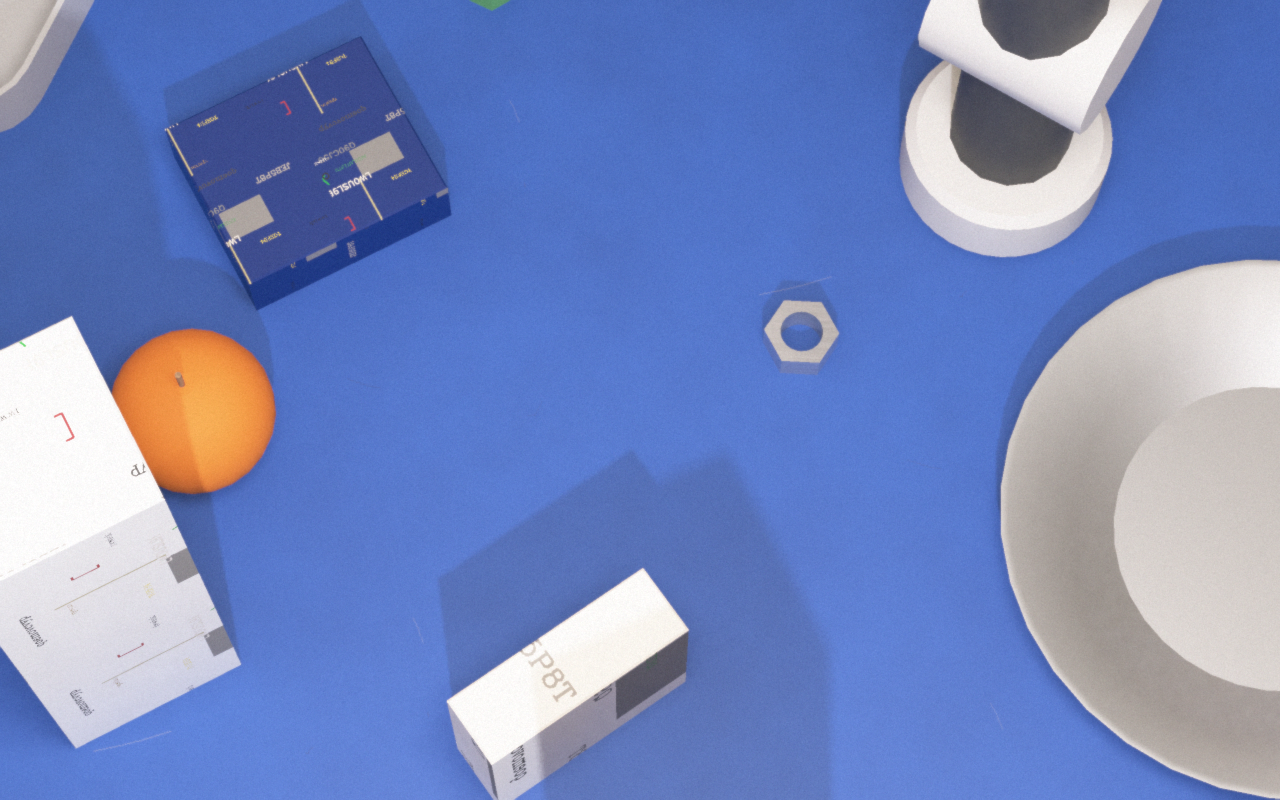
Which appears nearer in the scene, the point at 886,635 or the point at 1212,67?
the point at 886,635

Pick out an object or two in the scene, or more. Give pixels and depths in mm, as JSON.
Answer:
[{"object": "nut", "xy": [806, 317], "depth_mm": 1176}]

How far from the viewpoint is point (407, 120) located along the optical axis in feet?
3.882

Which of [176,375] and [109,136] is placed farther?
[109,136]

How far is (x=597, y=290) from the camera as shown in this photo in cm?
118.9

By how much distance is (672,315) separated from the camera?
1.185m

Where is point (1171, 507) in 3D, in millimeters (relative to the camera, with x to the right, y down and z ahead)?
(206, 42, 1153)

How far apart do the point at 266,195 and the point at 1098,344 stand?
0.332 m

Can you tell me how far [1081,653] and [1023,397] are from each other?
0.112 meters

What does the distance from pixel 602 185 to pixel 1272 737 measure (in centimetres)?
34.3

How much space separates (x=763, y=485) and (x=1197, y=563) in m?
0.170

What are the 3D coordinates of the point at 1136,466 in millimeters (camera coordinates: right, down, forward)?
(194, 26, 1159)

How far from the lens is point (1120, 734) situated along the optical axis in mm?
1102

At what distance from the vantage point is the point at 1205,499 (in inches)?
45.44

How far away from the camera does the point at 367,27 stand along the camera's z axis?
122.9cm

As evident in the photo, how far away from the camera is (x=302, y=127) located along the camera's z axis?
1.182 m

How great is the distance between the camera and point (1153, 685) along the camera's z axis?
3.677 ft
